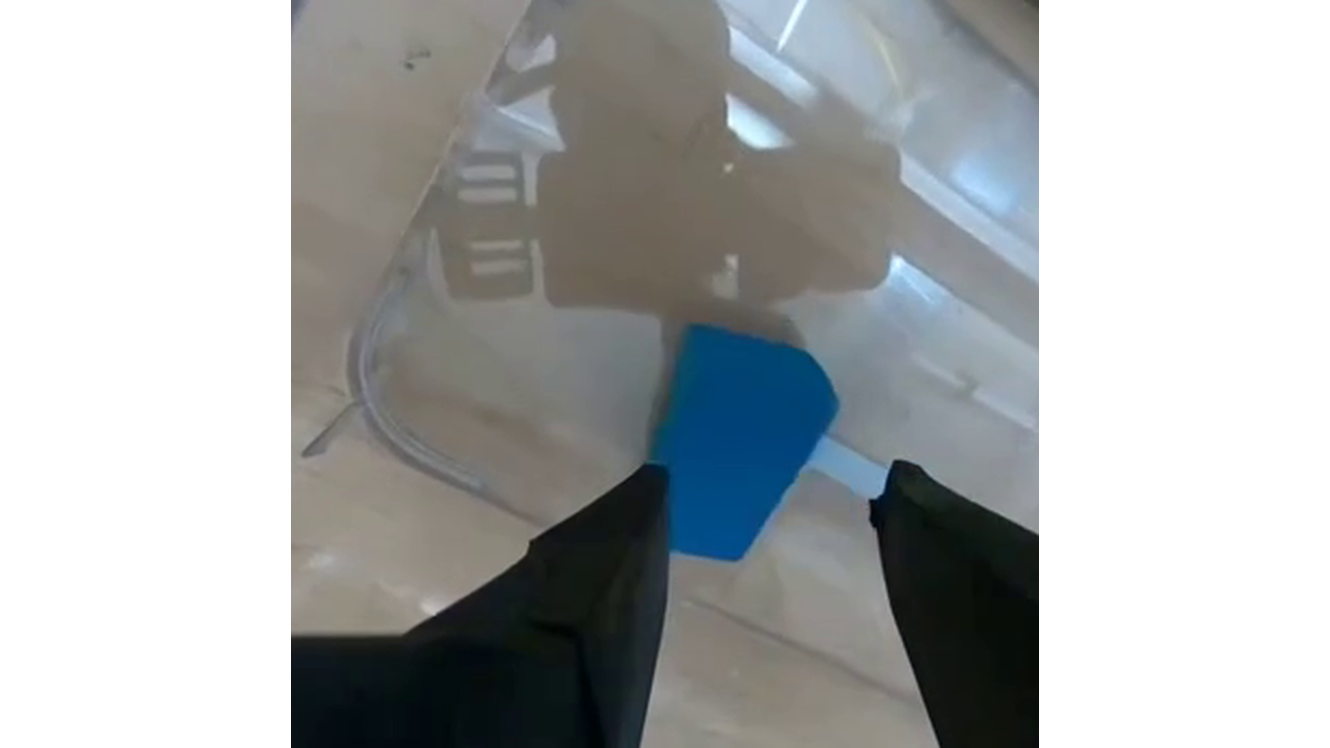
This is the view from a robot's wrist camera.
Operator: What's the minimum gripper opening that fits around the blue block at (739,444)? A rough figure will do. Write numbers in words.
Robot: Thirty-three millimetres.
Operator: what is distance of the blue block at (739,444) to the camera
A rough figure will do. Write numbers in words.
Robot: One hundred fifty-two millimetres.
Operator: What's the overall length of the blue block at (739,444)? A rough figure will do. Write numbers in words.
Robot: Fifty-two millimetres.
